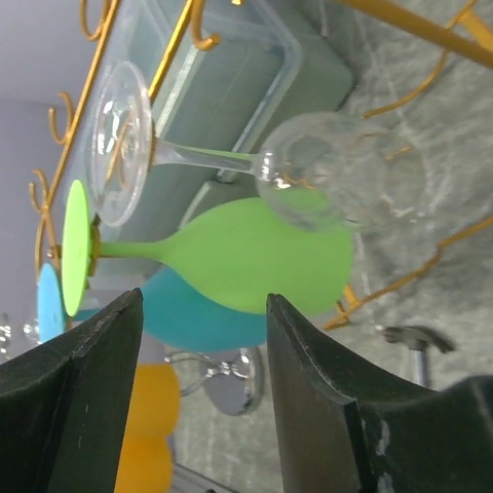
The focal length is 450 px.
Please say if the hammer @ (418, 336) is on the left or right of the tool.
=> Right.
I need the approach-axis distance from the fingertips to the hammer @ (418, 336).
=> Approximately 13.3 centimetres.
